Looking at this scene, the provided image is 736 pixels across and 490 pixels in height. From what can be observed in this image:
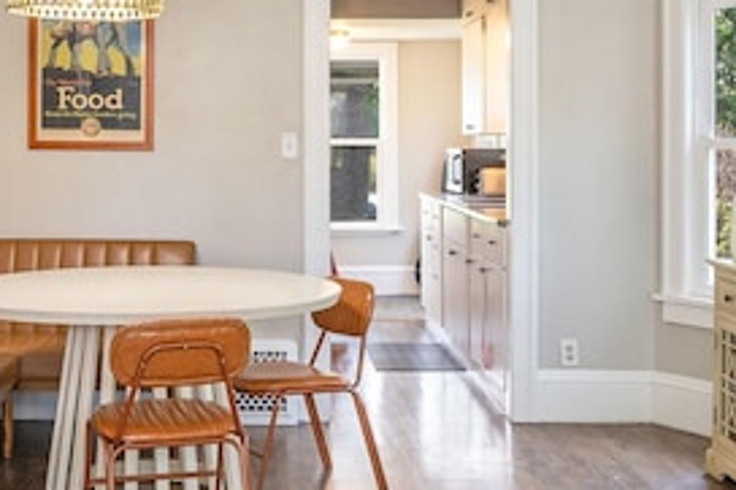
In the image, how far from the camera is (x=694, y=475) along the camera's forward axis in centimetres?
428

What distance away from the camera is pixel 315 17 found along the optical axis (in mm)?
4791

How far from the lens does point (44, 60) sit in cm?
473

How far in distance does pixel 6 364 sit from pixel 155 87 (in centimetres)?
141

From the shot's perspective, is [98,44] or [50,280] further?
[98,44]

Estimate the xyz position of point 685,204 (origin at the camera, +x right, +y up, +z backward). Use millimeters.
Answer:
(1338, 181, -4816)

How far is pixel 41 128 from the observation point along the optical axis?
4.76 m

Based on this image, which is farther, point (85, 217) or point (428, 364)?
point (428, 364)

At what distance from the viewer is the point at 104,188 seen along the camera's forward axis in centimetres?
483

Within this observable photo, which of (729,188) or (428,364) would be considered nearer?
(729,188)

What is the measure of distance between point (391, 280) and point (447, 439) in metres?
4.12

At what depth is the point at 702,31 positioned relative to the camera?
15.6 ft

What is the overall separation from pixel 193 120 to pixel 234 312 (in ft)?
5.58

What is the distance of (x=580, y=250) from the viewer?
195 inches

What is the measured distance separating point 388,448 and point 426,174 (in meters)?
4.47

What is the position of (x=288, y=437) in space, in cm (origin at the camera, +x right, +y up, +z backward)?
(-34, -78, -467)

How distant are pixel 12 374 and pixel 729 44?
10.4 feet

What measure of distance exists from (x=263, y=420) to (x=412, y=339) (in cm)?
222

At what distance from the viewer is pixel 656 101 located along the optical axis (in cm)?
486

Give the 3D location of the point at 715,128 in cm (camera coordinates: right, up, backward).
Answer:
(145, 50, -475)

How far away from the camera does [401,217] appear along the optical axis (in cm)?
881

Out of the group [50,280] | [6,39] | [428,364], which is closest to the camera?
[50,280]

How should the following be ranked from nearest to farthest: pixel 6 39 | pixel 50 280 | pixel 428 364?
pixel 50 280 < pixel 6 39 < pixel 428 364
